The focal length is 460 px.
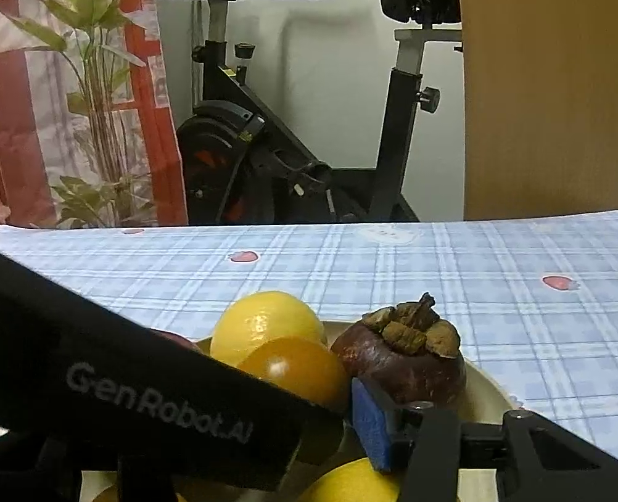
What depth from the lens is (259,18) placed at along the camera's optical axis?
4.474ft

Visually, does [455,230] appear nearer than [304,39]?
Yes

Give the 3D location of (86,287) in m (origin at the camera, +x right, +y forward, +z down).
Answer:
(-0.197, 0.375, 0.030)

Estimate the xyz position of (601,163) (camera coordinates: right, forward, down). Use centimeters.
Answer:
(33.9, 45.1, -10.5)

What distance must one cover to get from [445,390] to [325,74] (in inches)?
50.25

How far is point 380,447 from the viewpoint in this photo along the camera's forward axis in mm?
97

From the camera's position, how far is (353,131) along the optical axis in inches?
52.03

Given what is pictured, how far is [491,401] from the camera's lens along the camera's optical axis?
0.591 feet

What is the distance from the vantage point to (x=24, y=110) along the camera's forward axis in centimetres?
86.1

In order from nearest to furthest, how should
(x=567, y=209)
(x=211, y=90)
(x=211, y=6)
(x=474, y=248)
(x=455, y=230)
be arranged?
(x=474, y=248) < (x=455, y=230) < (x=567, y=209) < (x=211, y=6) < (x=211, y=90)

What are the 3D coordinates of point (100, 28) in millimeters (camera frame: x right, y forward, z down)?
(-503, 957, -557)

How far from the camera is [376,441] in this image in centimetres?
10.2

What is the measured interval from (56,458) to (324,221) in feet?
3.420

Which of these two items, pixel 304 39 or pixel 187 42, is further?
pixel 187 42

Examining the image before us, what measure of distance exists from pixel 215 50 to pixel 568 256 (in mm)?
1083

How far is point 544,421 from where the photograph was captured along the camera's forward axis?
0.271 ft

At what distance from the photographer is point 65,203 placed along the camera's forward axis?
3.260 feet

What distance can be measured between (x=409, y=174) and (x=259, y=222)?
0.441 metres

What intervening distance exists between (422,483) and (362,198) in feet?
3.455

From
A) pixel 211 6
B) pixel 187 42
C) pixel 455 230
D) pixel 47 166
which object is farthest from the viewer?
pixel 187 42

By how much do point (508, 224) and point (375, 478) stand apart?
1.287 feet

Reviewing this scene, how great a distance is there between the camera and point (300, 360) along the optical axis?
0.136 m
